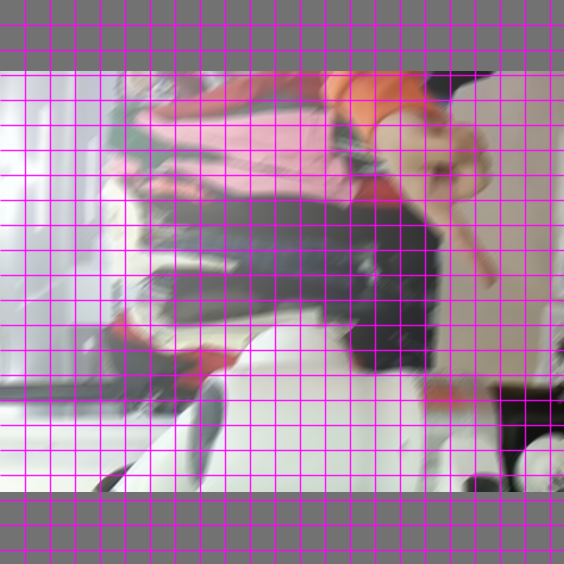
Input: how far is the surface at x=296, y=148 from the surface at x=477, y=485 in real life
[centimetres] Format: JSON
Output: {"answer_cm": 152}
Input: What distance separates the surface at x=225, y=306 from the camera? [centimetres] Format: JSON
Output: {"answer_cm": 199}
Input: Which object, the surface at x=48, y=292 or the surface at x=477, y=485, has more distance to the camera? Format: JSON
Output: {"answer": "surface at x=48, y=292"}
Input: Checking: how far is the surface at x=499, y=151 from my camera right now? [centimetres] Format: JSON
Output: {"answer_cm": 78}
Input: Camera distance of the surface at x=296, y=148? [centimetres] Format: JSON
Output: {"answer_cm": 178}
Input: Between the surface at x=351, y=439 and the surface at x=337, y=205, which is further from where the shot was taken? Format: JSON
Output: {"answer": "surface at x=337, y=205"}
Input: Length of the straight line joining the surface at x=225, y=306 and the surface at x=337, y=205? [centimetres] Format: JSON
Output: {"answer_cm": 46}
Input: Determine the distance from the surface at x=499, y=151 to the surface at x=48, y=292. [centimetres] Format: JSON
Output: {"answer_cm": 488}
